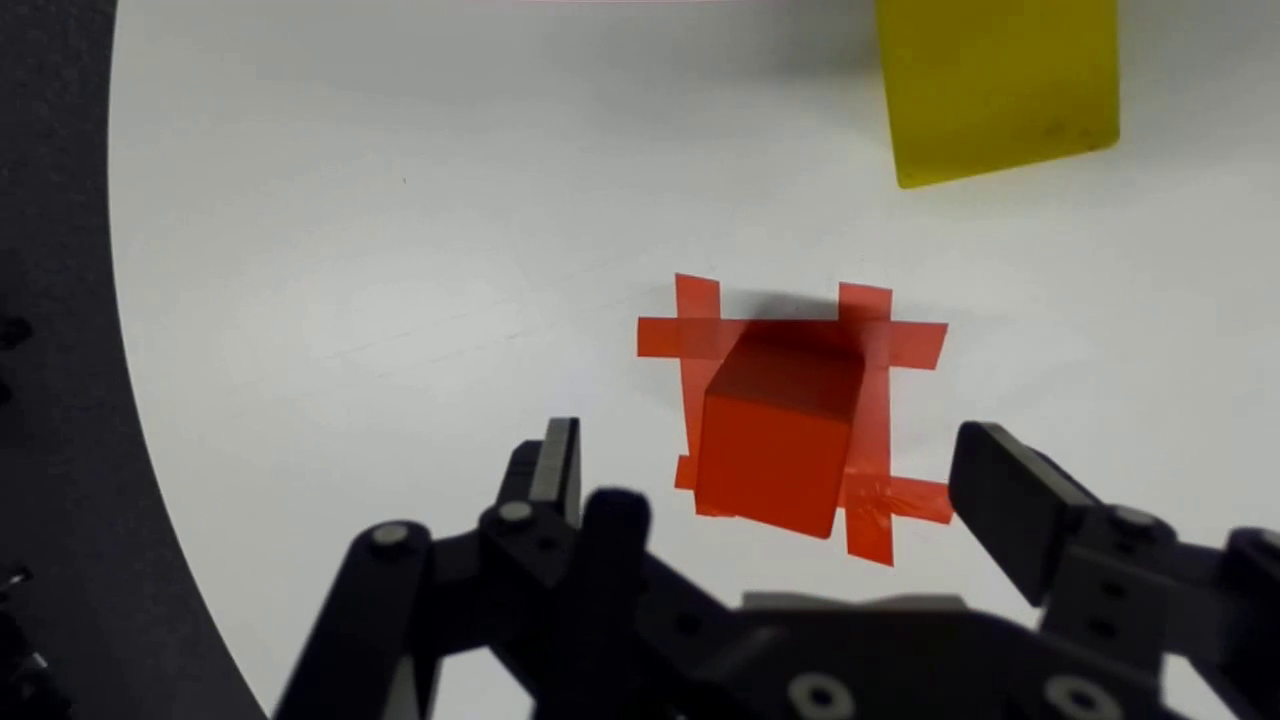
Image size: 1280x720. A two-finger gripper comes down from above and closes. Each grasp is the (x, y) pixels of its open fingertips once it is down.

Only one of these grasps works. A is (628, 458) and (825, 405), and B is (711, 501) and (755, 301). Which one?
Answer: B

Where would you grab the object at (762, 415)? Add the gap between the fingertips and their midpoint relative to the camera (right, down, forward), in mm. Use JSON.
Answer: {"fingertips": [[695, 406], [882, 444]], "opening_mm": 68, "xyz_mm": [57, 24, 251]}

